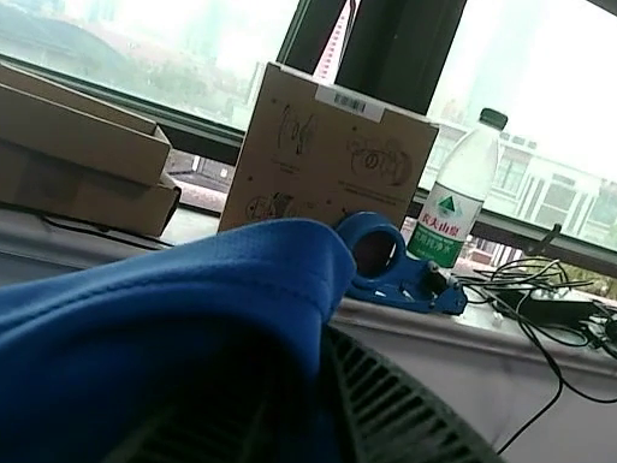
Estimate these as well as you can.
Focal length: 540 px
Pixel <398, 248> is at a depth of 60cm.
Between the plastic bottle near <451, 202> and pixel <69, 225>, the object deeper in the scene is the plastic bottle near <451, 202>.
The depth at pixel <13, 233> is 47cm.
The distance from the camera to the cardboard box near <325, 153> minus the distance to pixel <57, 254> comes out to 9cm.
Measured from the camera, the farther of pixel <213, 164> and pixel <468, 447> is pixel <213, 164>.
The cardboard box near <325, 153> lies at a distance from pixel <57, 254> of about 27cm.
The camera is separated from pixel <126, 142> by 50cm.
